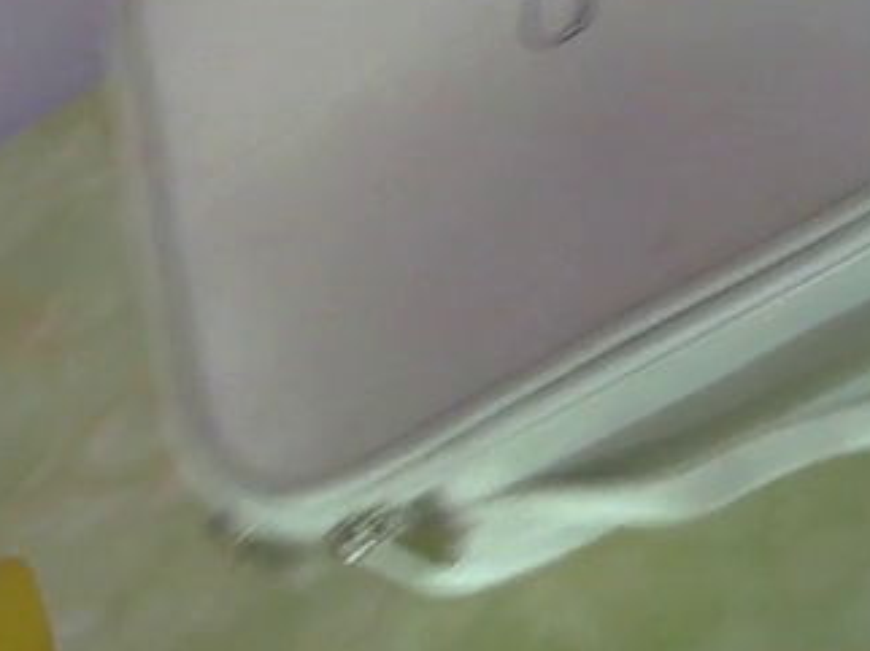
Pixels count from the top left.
> Does the white case near (666,71) appear on the left or right relative to the tool tip?
Right.
> Suppose you drive the end effector forward by 8.6 cm. Would you still come up short of the white case near (666,71)? True or false?
True.
